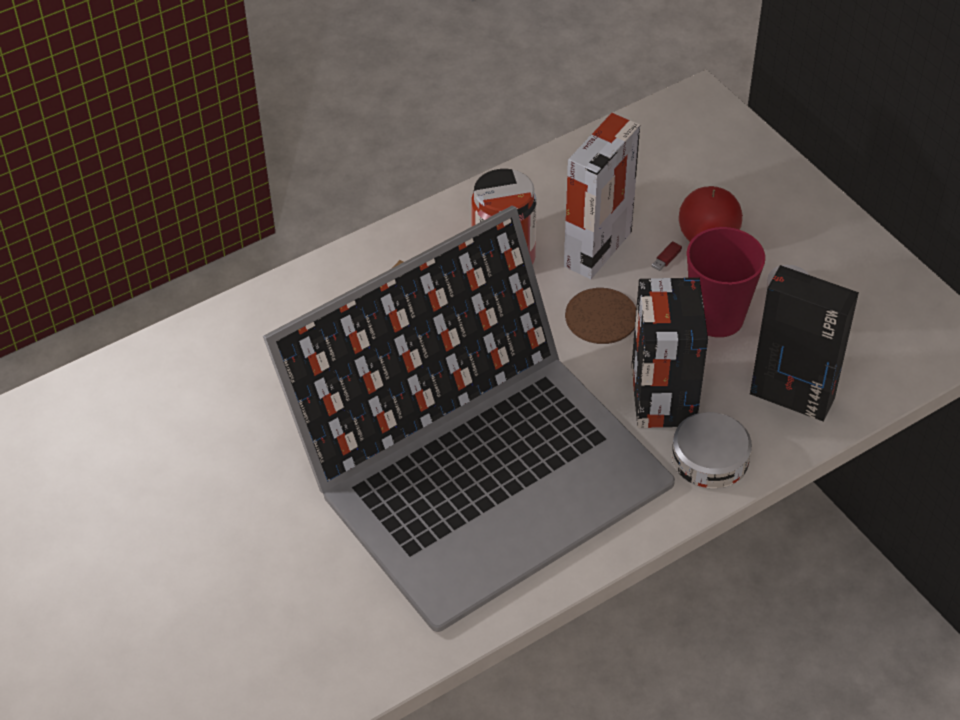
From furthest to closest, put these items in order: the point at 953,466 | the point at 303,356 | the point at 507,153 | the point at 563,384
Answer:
the point at 507,153 > the point at 953,466 > the point at 563,384 > the point at 303,356

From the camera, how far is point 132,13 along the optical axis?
269.5 centimetres

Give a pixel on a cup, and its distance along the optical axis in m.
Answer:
(725, 265), 2.096 m

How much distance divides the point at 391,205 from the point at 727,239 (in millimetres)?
1263

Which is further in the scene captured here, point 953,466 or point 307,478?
point 953,466

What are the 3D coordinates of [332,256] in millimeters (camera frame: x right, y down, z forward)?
(-179, -126, 2184)

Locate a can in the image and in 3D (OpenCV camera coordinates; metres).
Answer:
[711,450], at (0.250, 0.098, 1.945)

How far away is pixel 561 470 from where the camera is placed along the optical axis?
1958 millimetres

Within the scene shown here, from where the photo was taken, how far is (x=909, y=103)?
221.5 cm

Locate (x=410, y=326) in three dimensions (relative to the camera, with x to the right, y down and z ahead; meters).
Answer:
(-0.075, -0.036, 1.941)

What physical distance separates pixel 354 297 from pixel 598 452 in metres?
0.32

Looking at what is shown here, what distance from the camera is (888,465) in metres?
2.62

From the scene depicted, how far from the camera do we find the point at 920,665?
8.613ft

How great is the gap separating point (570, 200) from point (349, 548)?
48.5 centimetres

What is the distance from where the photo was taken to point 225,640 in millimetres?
1838

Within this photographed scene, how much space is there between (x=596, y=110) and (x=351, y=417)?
1.60 metres

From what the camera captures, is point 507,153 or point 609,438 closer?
point 609,438

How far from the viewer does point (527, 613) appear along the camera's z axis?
185.6 cm

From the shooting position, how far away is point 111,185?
290.0 cm
